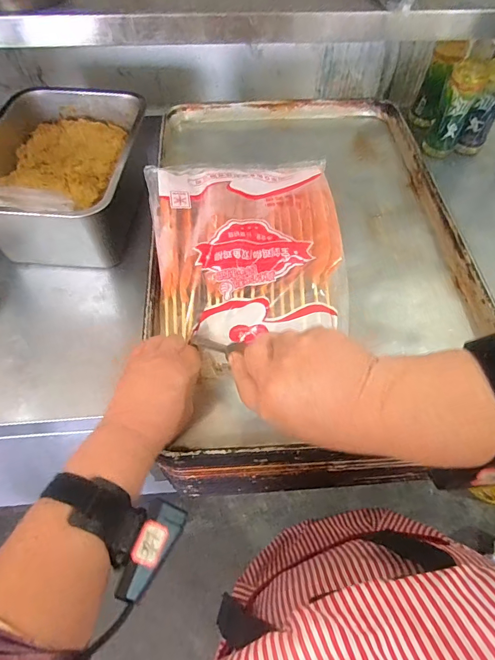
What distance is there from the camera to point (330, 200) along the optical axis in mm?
523

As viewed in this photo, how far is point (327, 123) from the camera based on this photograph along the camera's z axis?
0.689m

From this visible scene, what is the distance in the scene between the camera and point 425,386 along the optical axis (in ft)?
0.733

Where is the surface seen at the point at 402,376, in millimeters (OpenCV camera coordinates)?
(92, 27, 231)

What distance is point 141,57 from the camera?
3.024 ft

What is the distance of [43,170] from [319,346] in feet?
2.415

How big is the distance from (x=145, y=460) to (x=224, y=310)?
193 mm

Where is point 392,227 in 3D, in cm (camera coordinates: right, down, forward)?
(20.7, -14.6, 55.8)

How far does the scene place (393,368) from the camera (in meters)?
0.237

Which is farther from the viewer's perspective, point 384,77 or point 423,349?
point 384,77

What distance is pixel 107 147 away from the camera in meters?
0.795

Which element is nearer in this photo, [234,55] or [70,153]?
[70,153]

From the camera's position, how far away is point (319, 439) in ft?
0.812

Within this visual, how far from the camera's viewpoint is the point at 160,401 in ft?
1.132

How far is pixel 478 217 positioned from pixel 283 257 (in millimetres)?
597

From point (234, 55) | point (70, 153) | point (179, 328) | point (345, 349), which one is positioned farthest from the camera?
point (234, 55)

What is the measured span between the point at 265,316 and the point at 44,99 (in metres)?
0.703

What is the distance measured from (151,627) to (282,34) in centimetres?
142.9

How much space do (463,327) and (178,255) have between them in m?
0.354

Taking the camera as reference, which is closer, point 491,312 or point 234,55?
point 491,312

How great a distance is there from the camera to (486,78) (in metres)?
0.789

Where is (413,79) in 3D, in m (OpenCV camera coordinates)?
(0.427, -0.643, 1.004)

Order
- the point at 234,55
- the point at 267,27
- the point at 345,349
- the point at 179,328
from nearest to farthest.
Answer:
the point at 345,349
the point at 179,328
the point at 267,27
the point at 234,55
